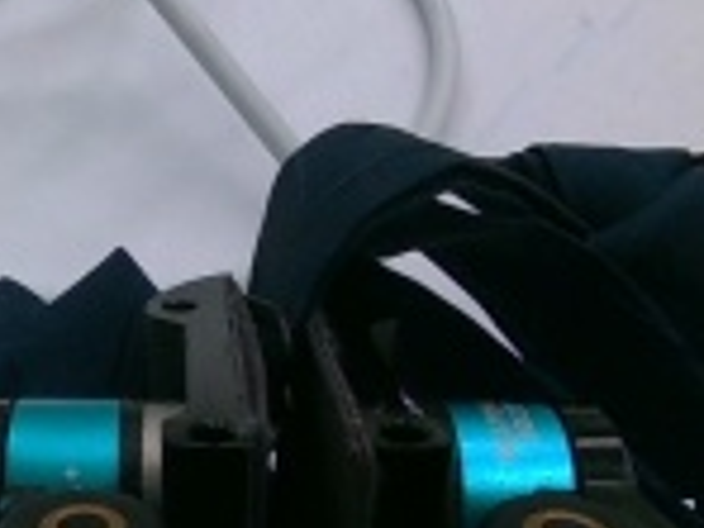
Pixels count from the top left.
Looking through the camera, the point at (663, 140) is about 8.5 inches away.
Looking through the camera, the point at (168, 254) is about 7.3 inches away.
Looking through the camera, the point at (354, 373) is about 3.9 inches away.
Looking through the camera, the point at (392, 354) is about 4.0 inches away.
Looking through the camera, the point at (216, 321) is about 3.9 inches away.
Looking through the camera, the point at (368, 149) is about 4.9 inches away.
